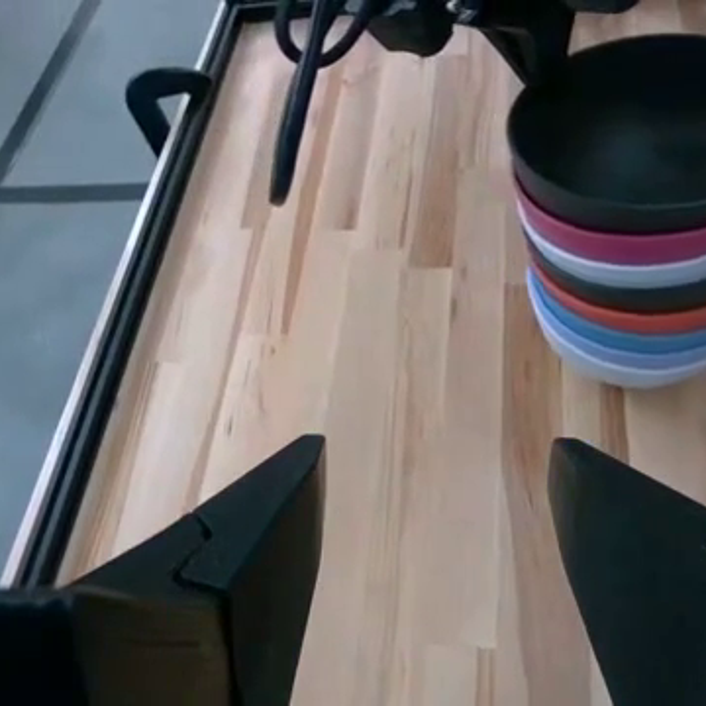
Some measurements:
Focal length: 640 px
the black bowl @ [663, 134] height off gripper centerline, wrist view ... up 52 millimeters
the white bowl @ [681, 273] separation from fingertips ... 258 millimeters
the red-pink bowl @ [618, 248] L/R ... right
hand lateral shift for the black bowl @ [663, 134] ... right 152 millimeters
